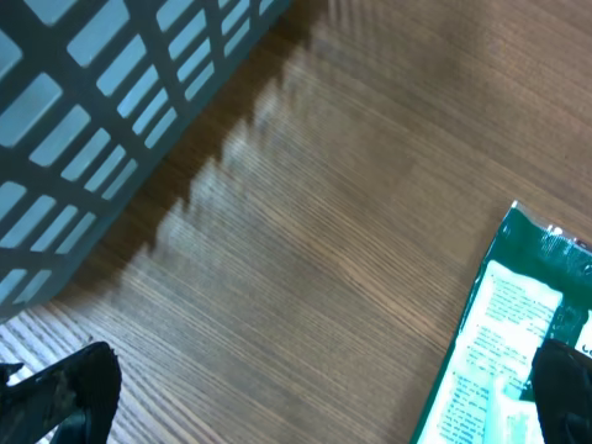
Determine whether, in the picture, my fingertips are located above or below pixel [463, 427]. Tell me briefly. The fingertips appear above pixel [463, 427] in the picture.
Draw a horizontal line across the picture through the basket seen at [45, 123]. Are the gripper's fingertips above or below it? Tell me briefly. In the picture, the gripper's fingertips are below the basket seen at [45, 123].
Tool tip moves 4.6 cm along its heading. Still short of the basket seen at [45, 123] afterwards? Yes
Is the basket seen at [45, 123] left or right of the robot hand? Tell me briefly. Horizontally, the basket seen at [45, 123] is offset from the gripper to the left.
